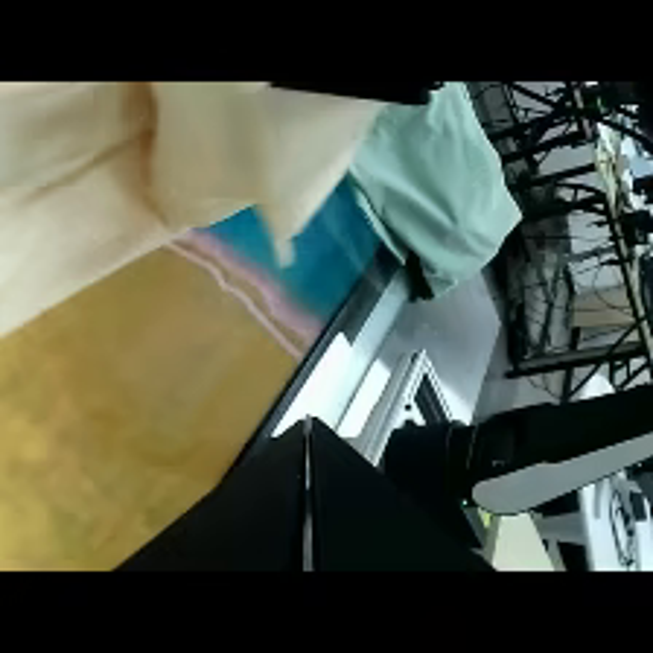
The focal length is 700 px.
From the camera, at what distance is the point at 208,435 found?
0.567 metres

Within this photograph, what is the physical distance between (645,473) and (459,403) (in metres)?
0.759

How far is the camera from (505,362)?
3498mm

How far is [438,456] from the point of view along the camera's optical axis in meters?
0.707

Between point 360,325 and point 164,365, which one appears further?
point 360,325

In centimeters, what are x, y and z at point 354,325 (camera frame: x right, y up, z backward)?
(5.6, 1.4, -79.0)

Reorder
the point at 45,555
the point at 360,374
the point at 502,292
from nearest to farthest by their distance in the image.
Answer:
the point at 45,555
the point at 360,374
the point at 502,292

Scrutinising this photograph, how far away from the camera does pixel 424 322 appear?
0.956 metres

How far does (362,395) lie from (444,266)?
0.240 metres

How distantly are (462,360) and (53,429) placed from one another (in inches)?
28.72

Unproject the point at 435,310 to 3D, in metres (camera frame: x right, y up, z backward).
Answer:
(0.187, 0.039, -0.998)

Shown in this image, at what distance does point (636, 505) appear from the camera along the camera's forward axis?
194.0 centimetres

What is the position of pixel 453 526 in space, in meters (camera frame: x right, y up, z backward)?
(0.154, -0.195, -0.723)

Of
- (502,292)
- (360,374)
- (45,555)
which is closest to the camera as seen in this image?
(45,555)

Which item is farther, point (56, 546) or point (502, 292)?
point (502, 292)

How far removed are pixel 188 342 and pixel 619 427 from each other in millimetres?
382

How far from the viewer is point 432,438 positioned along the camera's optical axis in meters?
0.723

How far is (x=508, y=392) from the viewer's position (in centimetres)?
345.1

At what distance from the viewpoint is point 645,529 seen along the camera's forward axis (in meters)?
2.080

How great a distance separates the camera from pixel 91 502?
18.03 inches

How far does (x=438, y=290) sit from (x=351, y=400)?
0.272 meters

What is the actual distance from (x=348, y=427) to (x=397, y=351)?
0.582 ft

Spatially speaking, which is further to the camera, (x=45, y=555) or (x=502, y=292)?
(x=502, y=292)
